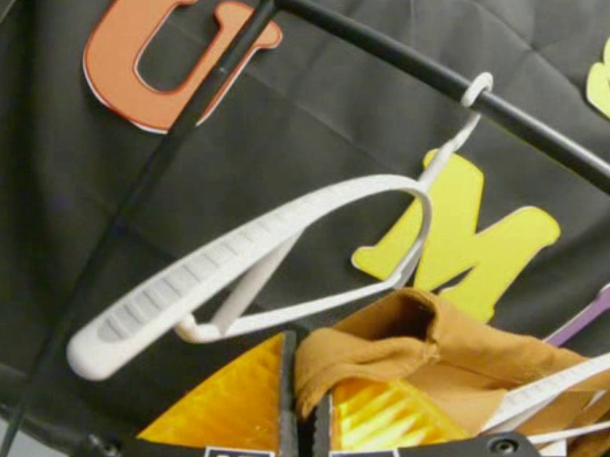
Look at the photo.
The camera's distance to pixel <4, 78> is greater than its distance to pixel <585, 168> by 38.7 cm.
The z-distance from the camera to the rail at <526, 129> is 21.3 cm.
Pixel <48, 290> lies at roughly 73.5 cm from the camera.
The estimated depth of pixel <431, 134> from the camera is 63.5 cm.
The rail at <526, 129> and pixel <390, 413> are 19.2 cm apart.
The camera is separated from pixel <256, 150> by 64.3 cm.
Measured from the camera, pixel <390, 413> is 9.8 cm away.
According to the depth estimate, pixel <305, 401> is 10.3 cm from the camera.
